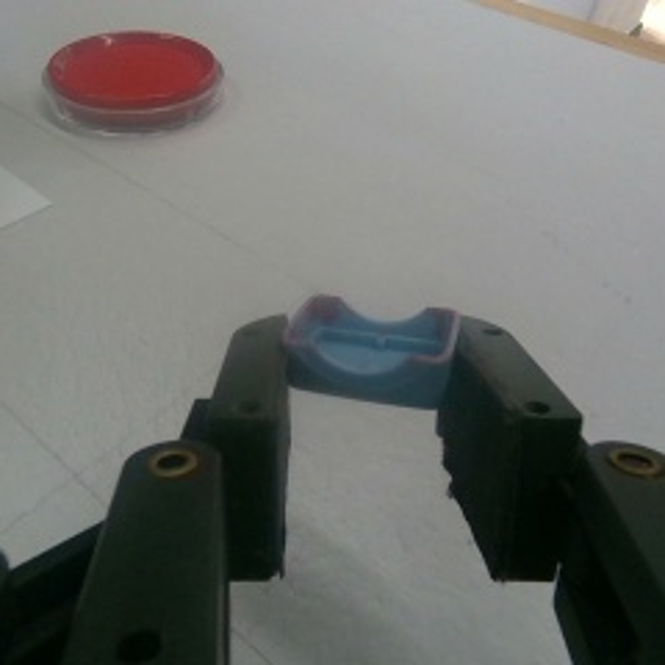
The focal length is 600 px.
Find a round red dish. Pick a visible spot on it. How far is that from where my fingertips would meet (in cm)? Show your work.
Where the fingertips would meet: pixel (359, 366), depth ≈ 11.2 cm
Round red dish: pixel (131, 81), depth ≈ 26.7 cm
Forward = object depth - fingertip depth = 26.7 - 11.2 = 15.5 cm
Right of the fingertips ≈ -8.9 cm
Down from the fingertips ≈ -11.8 cm
Total distance = √(forward² + right² + down²) = √(15.5² + (-8.9)² + (-11.8)²) = 21.4 cm
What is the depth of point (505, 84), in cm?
31.6
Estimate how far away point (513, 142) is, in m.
0.274
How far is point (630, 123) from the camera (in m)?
0.296
